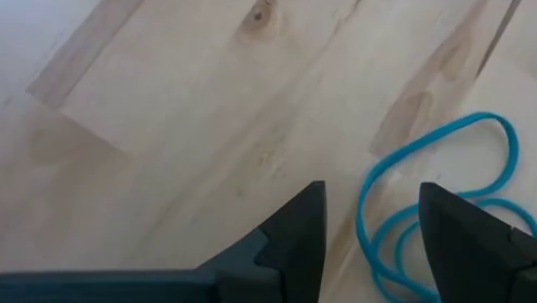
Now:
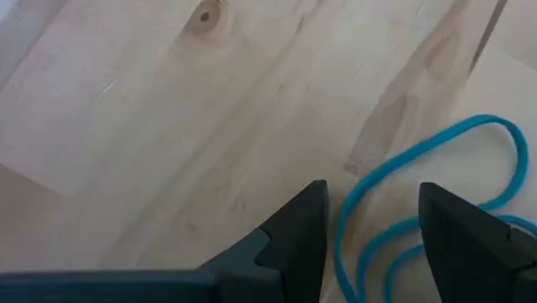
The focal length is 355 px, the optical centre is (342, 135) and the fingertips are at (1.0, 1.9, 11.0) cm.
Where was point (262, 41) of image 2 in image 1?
[304, 39]
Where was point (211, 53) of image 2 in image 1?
[261, 47]
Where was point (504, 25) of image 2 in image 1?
[510, 36]
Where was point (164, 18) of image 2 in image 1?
[224, 14]
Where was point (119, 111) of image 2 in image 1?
[183, 92]
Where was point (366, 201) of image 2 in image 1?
[385, 179]
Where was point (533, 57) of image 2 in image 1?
[531, 66]
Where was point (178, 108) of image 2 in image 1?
[232, 92]
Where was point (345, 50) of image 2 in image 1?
[374, 50]
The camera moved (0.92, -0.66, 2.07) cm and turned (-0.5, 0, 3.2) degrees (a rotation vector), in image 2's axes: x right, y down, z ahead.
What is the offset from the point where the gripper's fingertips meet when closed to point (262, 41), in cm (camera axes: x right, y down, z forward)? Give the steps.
Same point in image 1: (304, 39)
Lens distortion: small
Corrected for the turn = (304, 39) rotated by (0.5, 0, -3.2) degrees = (299, 38)
Disparity in x = 299 − 262 = 37 px
Pixels from centre = 299 − 342 = -43 px
Depth = (focal length × move right − pixels from centre × move ahead) / disparity = (355 × 0.92 − (-43) × 2.07) / 37 = (326.6 − (-89.01)) / 37 = 415.61 / 37 = 11.2 cm
Right of the camera = (x − centre x) × depth / focal length = (262 − 342) × 11.2 / 355 = -2.5 cm
Down from the camera = (y − centre y) × depth / focal length = (41 − 135) × 11.2 / 355 = -3.0 cm
Offset = (right, down, depth) − fingertips = (-2.5, -3.0, 11.2) − (1.0, 1.9, 11.0) = (-3.5, -4.9, 0.2) cm
Would the fingertips close on that exact spot? no
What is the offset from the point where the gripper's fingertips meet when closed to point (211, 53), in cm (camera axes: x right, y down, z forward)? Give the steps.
Same point in image 1: (261, 47)
Lens distortion: small
Corrected for the turn = (261, 47) rotated by (0.5, 0, -3.2) degrees = (256, 48)
Disparity in x = 256 − 211 = 45 px
Pixels from centre = 256 − 342 = -86 px
Depth = (focal length × move right − pixels from centre × move ahead) / disparity = (355 × 0.92 − (-86) × 2.07) / 45 = (326.6 − (-178.02)) / 45 = 504.62 / 45 = 11.2 cm
Right of the camera = (x − centre x) × depth / focal length = (211 − 342) × 11.2 / 355 = -4.1 cm
Down from the camera = (y − centre y) × depth / focal length = (53 − 135) × 11.2 / 355 = -2.6 cm
Offset = (right, down, depth) − fingertips = (-4.1, -2.6, 11.2) − (1.0, 1.9, 11.0) = (-5.1, -4.5, 0.2) cm
Would the fingertips close on that exact spot? no
